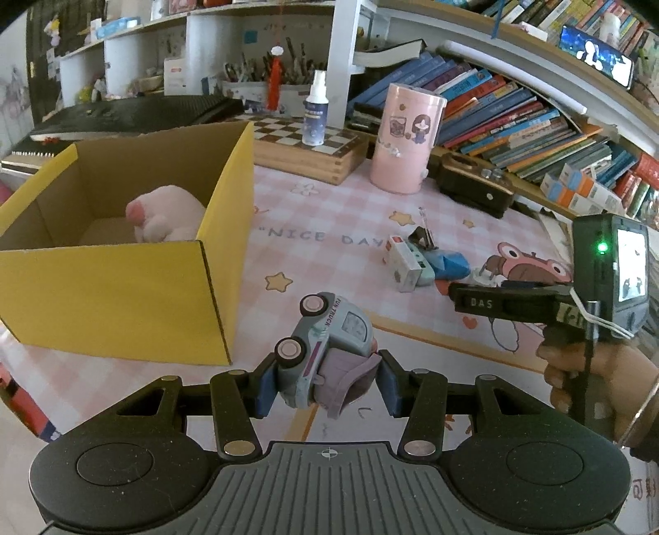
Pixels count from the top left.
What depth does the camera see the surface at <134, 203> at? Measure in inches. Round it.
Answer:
Its depth is about 9 in.
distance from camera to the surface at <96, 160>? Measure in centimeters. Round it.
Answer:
The camera is 27 cm from the surface at <96, 160>.
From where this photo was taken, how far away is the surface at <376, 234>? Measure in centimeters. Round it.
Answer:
The camera is 36 cm from the surface at <376, 234>.
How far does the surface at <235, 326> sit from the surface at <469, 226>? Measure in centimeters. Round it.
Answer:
They're about 35 cm apart.
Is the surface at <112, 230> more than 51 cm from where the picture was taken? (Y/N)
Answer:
N
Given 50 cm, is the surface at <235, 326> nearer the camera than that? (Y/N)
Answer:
Y
